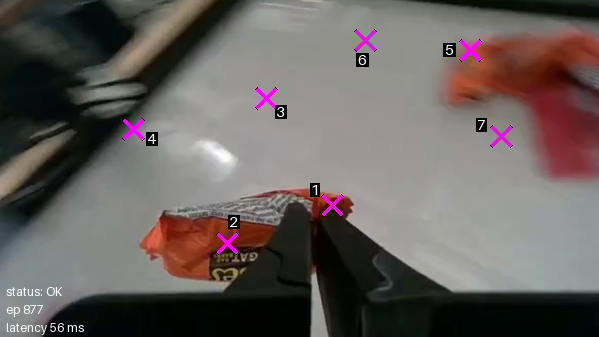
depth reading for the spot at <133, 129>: 18.7 inches
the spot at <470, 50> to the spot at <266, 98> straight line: 8.6 inches
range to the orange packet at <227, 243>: 4.0 inches
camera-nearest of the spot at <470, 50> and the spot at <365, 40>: The spot at <470, 50>
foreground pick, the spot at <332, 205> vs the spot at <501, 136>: The spot at <332, 205>
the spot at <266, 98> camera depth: 15.8 inches
